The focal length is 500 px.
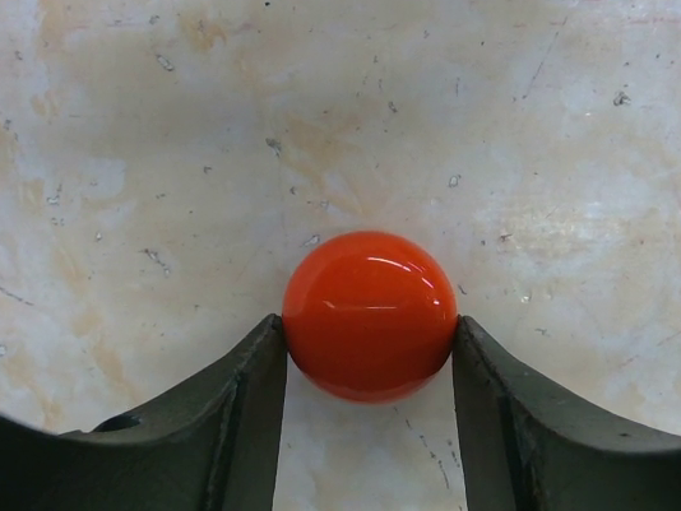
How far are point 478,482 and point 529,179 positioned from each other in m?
0.085

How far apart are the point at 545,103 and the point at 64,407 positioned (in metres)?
0.187

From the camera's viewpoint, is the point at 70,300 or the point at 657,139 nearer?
the point at 657,139

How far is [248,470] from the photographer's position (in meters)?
0.100

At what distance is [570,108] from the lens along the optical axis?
0.139 metres

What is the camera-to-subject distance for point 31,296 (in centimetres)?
17.5

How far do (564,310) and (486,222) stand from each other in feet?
0.116

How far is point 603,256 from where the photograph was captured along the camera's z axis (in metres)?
0.142

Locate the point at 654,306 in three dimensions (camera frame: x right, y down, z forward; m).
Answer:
(0.093, 0.015, 0.141)

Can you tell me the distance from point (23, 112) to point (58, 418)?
10.5 cm

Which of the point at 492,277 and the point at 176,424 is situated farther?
the point at 492,277

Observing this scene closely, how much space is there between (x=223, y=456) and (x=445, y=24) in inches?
4.97

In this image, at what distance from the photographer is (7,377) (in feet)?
0.592

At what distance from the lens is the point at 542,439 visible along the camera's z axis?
0.068 metres

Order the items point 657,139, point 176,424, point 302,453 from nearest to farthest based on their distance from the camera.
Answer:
point 176,424, point 657,139, point 302,453

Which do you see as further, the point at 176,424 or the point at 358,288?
the point at 358,288

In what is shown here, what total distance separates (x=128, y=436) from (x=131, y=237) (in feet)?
0.368

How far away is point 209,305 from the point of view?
164 millimetres

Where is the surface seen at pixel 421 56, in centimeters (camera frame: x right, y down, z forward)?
(2.4, -5.8, 14.4)

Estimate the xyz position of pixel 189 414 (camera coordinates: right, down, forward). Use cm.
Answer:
(-2.4, 2.5, 8.0)

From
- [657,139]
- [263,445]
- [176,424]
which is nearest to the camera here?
[176,424]

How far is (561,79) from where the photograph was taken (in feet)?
0.455

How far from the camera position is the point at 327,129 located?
151 millimetres
